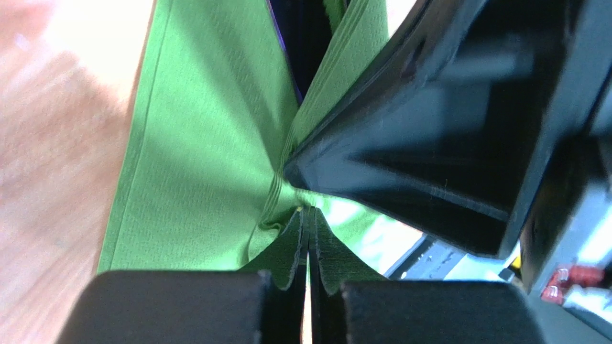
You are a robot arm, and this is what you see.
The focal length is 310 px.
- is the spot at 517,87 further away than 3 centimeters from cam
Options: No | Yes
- Yes
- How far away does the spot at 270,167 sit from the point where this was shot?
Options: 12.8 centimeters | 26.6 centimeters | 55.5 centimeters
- 12.8 centimeters
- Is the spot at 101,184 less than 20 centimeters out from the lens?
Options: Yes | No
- Yes
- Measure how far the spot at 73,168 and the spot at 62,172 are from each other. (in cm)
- 0.3 centimeters
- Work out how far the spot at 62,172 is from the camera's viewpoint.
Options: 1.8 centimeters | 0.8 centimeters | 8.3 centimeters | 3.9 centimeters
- 8.3 centimeters
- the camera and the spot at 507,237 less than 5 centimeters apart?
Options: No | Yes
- No
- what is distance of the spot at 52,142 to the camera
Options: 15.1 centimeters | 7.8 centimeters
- 7.8 centimeters
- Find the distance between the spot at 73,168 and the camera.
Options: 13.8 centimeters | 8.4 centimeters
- 8.4 centimeters
